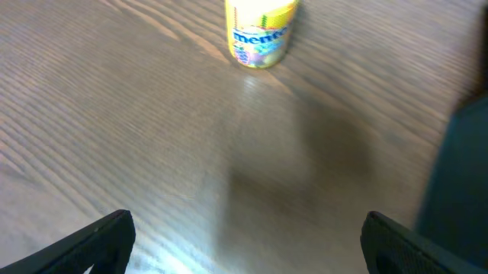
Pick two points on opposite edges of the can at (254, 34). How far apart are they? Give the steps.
True size ≈ 5.4 cm
Edges: (227, 34), (290, 34)
Size in the image = 290 - 227 = 63 px
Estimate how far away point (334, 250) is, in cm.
19.6
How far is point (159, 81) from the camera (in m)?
0.240
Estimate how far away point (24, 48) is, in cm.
24.8
